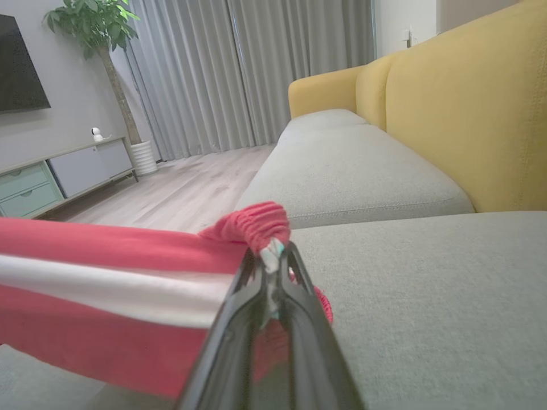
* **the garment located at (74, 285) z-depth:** 100 millimetres
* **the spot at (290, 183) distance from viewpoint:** 754 millimetres
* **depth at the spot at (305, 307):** 71 millimetres
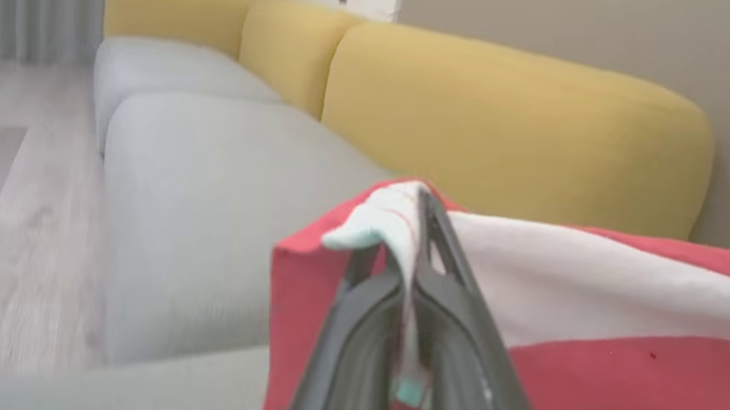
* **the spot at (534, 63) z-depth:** 964 millimetres
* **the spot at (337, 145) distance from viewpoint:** 1280 millimetres
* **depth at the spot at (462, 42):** 1212 millimetres
